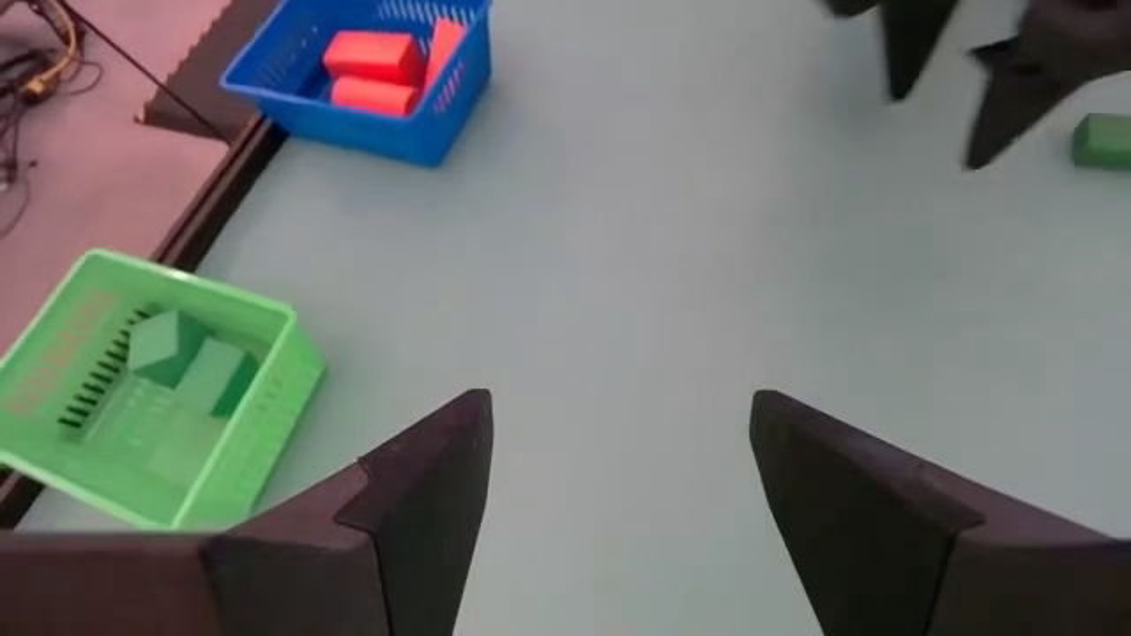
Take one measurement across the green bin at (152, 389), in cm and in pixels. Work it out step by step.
Physical size: about 15.5 cm
Opposite edges: (26, 329), (281, 448)
Size in pixels = sqrt((281 - 26)^2 + (448 - 329)^2) = 281 px
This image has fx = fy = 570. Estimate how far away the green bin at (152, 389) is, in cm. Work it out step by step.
Depth = focal length * physical size / size in pixels = 570 * 15.5 / 281 = 31.4 cm
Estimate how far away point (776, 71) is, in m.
0.365
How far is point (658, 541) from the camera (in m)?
0.267
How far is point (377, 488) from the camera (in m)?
0.068
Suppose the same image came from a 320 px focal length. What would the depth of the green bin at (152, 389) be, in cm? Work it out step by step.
Depth = focal length * physical size / size in pixels = 320 * 15.5 / 281 = 17.7 cm
